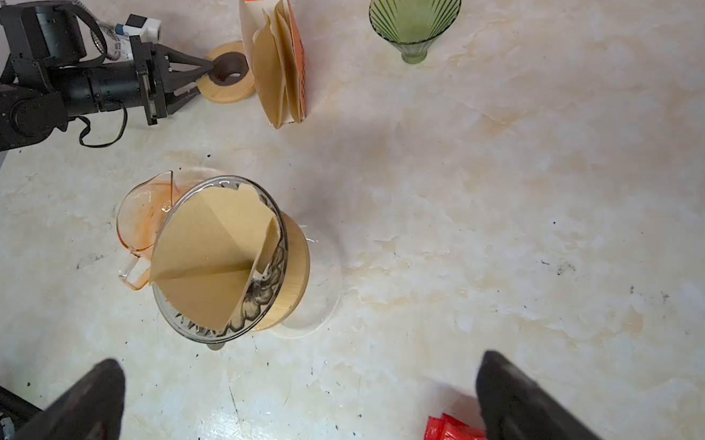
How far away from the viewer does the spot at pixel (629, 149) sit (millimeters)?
394 mm

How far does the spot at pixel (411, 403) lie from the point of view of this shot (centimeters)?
37.9 cm

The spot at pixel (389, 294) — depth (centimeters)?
40.1 cm

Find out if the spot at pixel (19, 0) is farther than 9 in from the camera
Yes

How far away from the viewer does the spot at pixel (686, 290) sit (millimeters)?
365 mm

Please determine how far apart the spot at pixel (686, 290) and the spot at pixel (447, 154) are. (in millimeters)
223 mm

